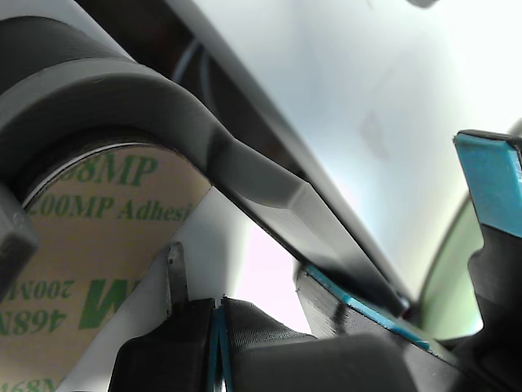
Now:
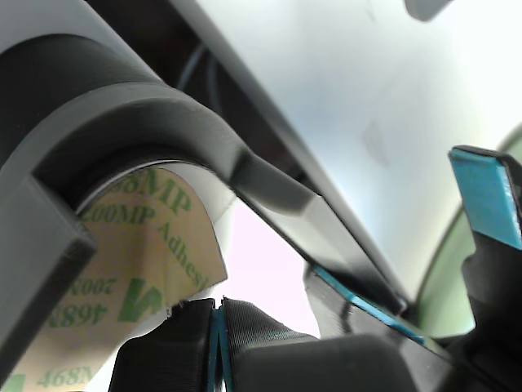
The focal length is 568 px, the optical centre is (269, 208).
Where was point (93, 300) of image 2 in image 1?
[48, 304]
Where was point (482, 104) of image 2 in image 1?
[485, 98]
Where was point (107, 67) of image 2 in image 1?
[69, 44]
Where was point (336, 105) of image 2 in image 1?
[333, 97]
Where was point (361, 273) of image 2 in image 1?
[358, 271]
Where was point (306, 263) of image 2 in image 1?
[296, 261]
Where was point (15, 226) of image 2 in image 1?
out of view
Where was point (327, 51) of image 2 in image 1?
[322, 40]
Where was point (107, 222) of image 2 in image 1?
[59, 215]
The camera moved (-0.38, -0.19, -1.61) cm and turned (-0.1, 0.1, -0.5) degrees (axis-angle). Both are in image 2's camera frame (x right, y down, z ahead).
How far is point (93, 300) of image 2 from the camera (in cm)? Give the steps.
Same point in image 1: (48, 304)
Lens distortion: too large to triangulate
Estimated depth ≈ 10.7 cm
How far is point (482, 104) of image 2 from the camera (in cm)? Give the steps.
Same point in image 1: (485, 98)
Lens distortion: too large to triangulate
Estimated depth ≈ 43.5 cm
